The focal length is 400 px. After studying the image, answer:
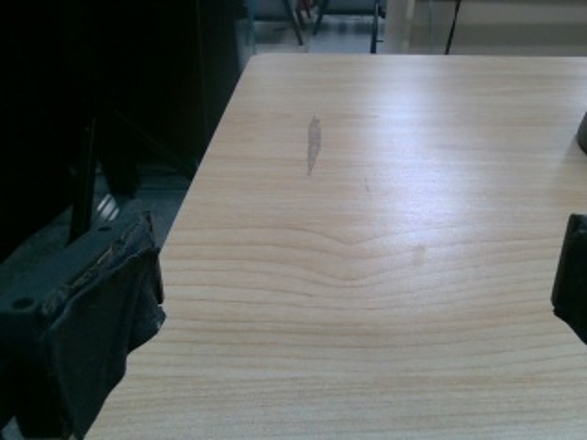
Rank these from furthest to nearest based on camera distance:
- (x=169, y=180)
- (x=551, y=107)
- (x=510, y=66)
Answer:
(x=169, y=180), (x=510, y=66), (x=551, y=107)

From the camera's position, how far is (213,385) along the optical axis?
142 millimetres

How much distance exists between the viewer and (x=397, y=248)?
0.651 ft

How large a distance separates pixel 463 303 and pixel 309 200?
0.336 ft

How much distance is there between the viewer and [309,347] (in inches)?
6.04

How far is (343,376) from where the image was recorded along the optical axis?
14.3 cm

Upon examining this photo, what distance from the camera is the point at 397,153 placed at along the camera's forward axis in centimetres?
27.9

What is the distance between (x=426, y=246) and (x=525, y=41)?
959 millimetres

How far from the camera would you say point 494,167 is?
10.20 inches

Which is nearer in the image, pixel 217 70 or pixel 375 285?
pixel 375 285

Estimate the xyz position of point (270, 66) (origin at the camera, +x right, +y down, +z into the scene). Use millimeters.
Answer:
(-25, -170, 441)

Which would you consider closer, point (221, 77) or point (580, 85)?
point (580, 85)

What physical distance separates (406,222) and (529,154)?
0.436 feet

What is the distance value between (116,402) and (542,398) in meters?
0.147

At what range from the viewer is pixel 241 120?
1.054ft

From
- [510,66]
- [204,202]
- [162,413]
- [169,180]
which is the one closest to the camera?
[162,413]

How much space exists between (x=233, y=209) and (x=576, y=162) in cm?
23.8

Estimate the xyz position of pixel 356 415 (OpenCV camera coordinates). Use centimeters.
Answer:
(2.1, 6.5, 13.2)

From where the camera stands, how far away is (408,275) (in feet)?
0.600

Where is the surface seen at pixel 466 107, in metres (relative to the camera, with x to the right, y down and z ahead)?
(0.155, -0.101, 0.346)

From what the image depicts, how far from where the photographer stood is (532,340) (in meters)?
0.153

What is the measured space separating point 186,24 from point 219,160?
83.7cm

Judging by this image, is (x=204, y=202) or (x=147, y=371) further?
(x=204, y=202)
